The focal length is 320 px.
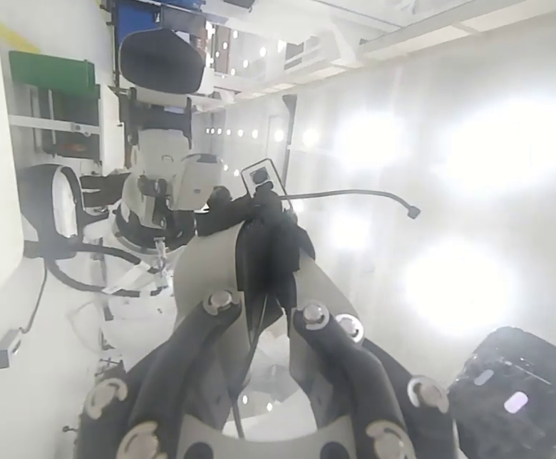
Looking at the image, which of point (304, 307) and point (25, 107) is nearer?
point (304, 307)

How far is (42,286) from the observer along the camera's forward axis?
8.728 feet

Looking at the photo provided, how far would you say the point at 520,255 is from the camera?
376.8cm

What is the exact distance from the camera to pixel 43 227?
7.233ft

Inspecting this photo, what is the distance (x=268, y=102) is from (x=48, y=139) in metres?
5.511

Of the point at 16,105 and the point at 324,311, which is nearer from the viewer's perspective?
the point at 324,311

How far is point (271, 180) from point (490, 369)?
496mm

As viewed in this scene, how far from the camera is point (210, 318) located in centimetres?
9.0

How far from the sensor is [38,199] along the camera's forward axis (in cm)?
214.1

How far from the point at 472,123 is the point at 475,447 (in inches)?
187.18

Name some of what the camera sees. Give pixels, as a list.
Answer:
- black zip tie (413, 212)

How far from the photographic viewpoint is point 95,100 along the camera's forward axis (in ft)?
7.517

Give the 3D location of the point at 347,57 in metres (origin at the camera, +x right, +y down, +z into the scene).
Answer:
(1.225, -3.031, 5.667)

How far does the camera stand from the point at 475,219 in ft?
13.590

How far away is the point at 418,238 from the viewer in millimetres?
4685

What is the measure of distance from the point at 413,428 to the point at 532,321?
4.687 metres

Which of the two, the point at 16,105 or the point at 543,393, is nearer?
the point at 543,393

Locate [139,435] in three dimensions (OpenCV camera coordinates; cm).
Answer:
(-2.7, 3.9, 6.0)
